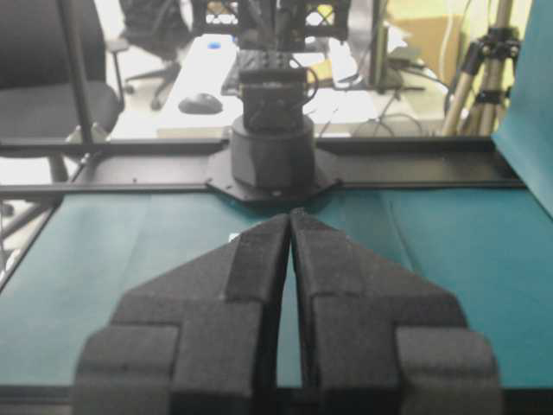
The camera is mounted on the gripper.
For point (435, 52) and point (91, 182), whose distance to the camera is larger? point (435, 52)
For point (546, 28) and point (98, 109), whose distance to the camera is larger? point (98, 109)
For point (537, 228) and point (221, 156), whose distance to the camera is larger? point (221, 156)
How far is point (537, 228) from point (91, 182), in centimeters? around 61.3 centimeters
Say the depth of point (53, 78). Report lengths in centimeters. around 215.8 centimeters
